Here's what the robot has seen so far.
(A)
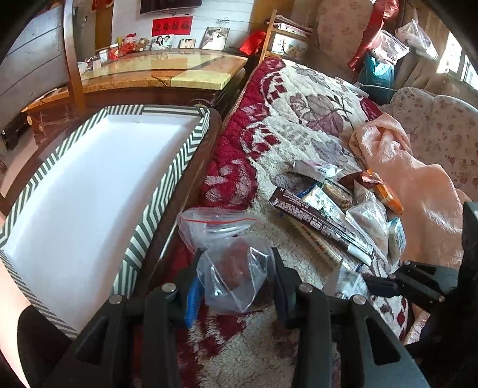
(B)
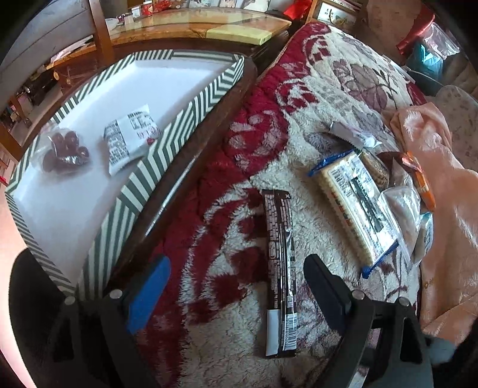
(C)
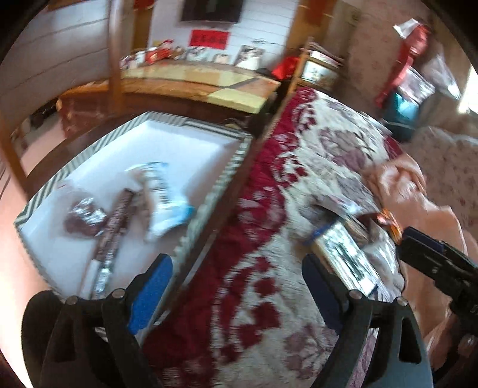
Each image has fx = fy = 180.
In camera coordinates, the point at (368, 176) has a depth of 17.4 in.
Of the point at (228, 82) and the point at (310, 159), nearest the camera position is the point at (310, 159).
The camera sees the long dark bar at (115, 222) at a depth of 6.4 in.
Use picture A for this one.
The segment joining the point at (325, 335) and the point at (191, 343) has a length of 4.8 in.
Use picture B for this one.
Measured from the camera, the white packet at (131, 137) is 5.5 in away.
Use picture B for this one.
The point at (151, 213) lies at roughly 5.4 in from the camera.
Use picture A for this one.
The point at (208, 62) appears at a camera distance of 26.0 in.
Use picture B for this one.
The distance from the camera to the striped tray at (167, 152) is 5.4 in.
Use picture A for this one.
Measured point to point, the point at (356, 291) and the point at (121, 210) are 9.5 in apart.
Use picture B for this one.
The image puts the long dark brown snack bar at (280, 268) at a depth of 5.3 in.
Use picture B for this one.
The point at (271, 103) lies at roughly 9.1 in from the camera.
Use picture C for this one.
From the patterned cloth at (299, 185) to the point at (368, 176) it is 12.7 in.
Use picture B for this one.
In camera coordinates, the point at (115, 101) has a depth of 7.5 in.
